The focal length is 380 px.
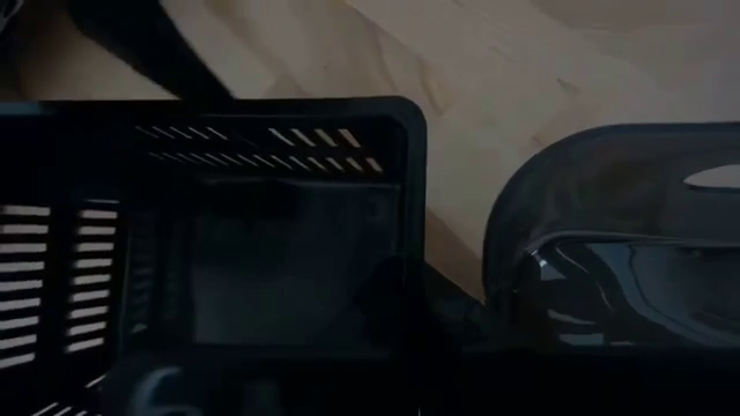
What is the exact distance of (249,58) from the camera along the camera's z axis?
0.20 meters

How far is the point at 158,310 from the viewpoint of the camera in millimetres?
179

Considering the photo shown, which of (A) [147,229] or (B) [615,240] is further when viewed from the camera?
(A) [147,229]

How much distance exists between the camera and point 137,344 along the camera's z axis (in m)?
0.18

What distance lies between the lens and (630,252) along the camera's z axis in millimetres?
135

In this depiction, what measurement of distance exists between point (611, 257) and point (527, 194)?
1.45 inches

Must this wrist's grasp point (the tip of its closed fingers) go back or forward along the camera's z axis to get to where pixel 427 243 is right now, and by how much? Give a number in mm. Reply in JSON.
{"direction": "forward", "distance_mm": 46}

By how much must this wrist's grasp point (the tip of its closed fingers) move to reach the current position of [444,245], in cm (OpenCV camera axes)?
(1.9, -0.5, 4.4)

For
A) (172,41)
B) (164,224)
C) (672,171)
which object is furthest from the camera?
(164,224)

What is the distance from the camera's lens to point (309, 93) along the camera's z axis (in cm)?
18.6

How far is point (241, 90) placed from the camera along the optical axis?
0.654 feet

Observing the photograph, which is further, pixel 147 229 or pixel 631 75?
pixel 147 229

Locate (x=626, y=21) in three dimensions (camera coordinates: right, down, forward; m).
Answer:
(0.102, -0.077, 0.148)

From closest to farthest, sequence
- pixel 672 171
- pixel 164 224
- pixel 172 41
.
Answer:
pixel 172 41 < pixel 672 171 < pixel 164 224

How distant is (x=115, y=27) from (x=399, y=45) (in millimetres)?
116

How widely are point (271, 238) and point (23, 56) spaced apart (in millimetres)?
249

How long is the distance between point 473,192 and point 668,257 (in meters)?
0.07

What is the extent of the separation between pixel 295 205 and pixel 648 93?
0.488 feet

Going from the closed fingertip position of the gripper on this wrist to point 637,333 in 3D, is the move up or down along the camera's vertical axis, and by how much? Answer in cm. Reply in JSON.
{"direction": "down", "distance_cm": 2.4}

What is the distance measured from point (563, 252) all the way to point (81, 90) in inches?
11.55

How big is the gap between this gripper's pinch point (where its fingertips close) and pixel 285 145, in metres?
0.06

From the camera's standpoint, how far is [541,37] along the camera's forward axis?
0.516ft

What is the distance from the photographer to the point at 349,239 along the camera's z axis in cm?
16.1

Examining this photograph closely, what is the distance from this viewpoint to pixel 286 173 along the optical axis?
6.29 inches

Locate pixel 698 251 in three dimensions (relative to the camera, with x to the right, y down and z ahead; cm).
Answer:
(11.4, 1.4, 12.9)

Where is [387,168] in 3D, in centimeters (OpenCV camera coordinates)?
(0.6, -1.6, 13.6)

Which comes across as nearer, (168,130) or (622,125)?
(168,130)
